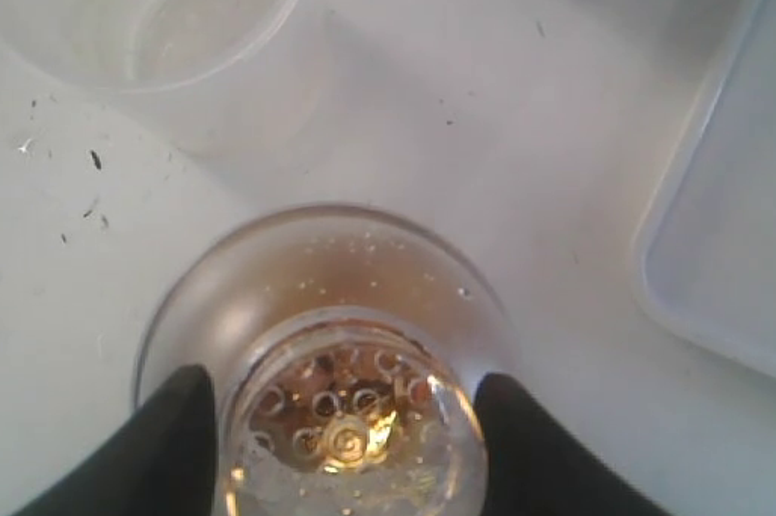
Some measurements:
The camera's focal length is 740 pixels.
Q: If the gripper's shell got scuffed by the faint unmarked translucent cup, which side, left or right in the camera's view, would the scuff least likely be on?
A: Right
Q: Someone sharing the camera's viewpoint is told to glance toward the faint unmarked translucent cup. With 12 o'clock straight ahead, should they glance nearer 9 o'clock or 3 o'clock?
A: 9 o'clock
